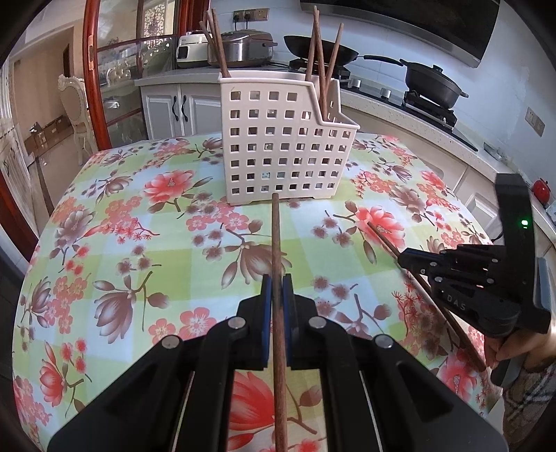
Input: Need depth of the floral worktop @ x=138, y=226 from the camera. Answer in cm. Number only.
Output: 21.7
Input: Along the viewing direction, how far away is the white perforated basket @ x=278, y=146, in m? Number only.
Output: 0.206
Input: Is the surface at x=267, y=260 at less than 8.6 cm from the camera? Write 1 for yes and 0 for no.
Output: 0
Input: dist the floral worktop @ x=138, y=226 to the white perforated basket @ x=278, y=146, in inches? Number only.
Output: 7.2
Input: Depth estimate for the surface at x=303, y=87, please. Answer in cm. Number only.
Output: 16.1
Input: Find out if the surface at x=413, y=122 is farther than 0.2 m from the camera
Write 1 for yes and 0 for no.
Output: 1
